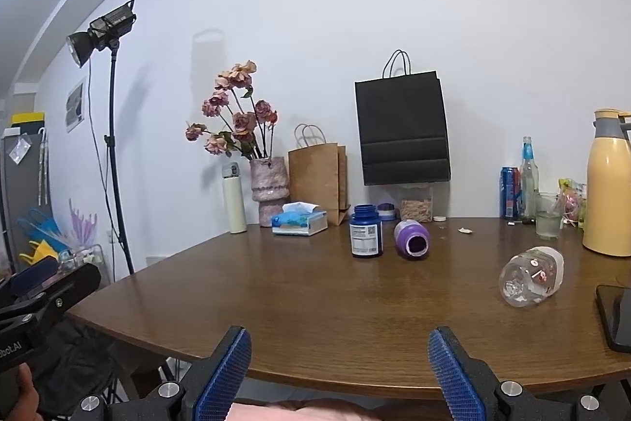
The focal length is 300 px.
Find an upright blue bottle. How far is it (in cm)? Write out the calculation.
Position in the image: (365, 230)
Edges: (349, 232), (381, 230)
Span in the image = sqrt((381 - 349)**2 + (232 - 230)**2) = 32 px
True span ~ 6.2 cm
Distance from the camera = focal length * true span / span in the image = 300 * 6.2 / 32 = 58.1 cm
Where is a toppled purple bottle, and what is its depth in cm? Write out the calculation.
Position in the image: (413, 238)
Edges: (409, 219), (415, 259)
Span in the image = sqrt((415 - 409)**2 + (259 - 219)**2) = 40 px
True span ~ 7.7 cm
Distance from the camera = focal length * true span / span in the image = 300 * 7.7 / 40 = 57.8 cm
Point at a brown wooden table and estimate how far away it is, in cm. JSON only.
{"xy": [345, 308], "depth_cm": 38.6}
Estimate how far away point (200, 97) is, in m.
1.060
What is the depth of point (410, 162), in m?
0.800
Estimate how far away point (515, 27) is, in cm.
67.0
